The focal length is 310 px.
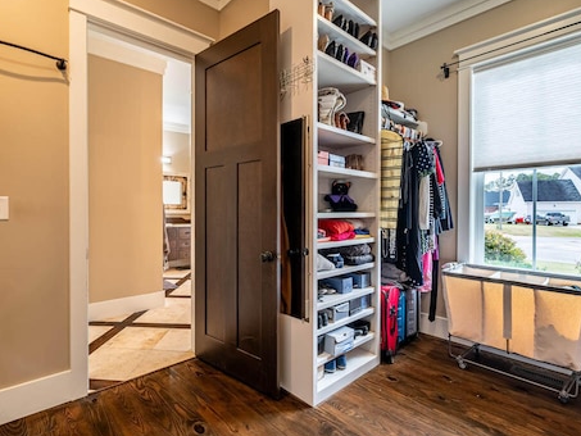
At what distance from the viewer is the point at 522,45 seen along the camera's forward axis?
255 cm

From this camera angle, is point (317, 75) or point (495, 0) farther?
point (495, 0)

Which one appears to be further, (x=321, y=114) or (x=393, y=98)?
(x=393, y=98)

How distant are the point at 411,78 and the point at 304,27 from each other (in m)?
1.69

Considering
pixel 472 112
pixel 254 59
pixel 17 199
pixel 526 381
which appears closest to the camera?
pixel 17 199

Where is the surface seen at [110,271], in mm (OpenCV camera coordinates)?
(-1855, 545, 2955)

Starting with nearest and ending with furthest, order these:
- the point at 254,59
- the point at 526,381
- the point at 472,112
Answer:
the point at 254,59 → the point at 526,381 → the point at 472,112

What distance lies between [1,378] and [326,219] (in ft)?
6.84

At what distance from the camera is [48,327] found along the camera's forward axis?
5.16 feet

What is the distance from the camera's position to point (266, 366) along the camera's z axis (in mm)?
1858

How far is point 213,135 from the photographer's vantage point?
2.10 metres

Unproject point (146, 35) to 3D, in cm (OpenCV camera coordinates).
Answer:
(-95, -121, 191)

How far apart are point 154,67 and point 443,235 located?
11.0 ft

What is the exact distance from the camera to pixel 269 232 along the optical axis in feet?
5.90

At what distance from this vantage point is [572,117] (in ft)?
7.97

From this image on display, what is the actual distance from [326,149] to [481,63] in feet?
4.78

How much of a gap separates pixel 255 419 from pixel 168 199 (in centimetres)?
504

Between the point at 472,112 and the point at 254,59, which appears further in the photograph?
the point at 472,112

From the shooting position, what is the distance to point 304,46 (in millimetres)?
1805

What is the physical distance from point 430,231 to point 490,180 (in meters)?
0.70

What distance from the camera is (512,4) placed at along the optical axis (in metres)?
2.59

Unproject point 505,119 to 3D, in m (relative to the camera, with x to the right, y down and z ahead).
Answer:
(1.64, -0.77, 2.69)

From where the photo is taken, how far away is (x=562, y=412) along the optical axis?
6.51ft
